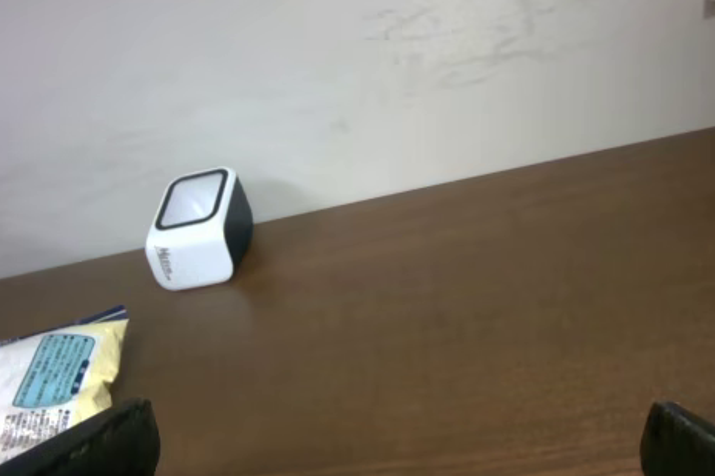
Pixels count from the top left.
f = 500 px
lateral correction for the snack bag located at (x=3, y=396): Left
gripper advance needed to reach the snack bag located at (x=3, y=396): 18 cm
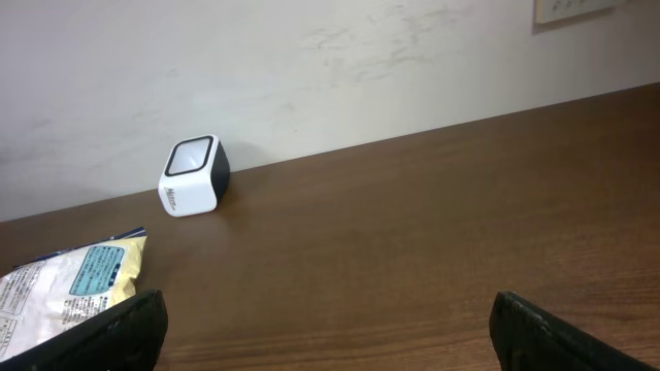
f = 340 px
lateral correction for the snack bag located at (x=58, y=290): Left
gripper advance needed to reach the snack bag located at (x=58, y=290): 18 cm
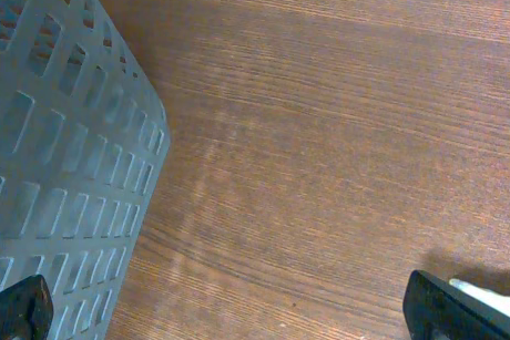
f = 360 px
lateral correction for the grey slotted basket located at (x=23, y=142): Left
gripper advance needed to reach the grey slotted basket located at (x=23, y=142): 8 cm
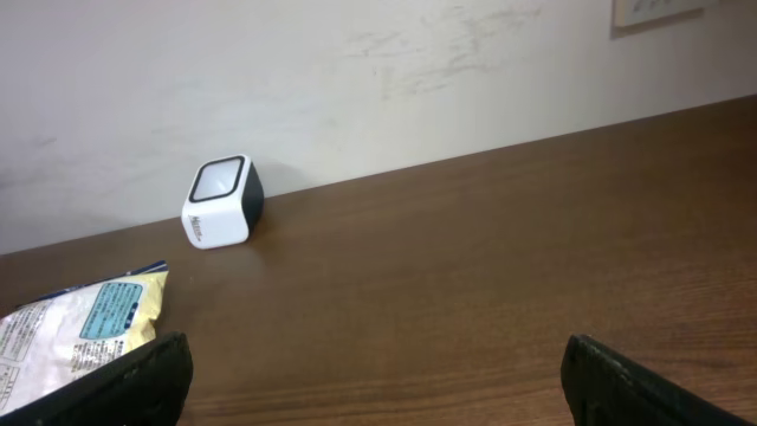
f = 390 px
lateral correction for the snack bag located at (x=69, y=331): Left
gripper advance needed to reach the snack bag located at (x=69, y=331): 18 cm
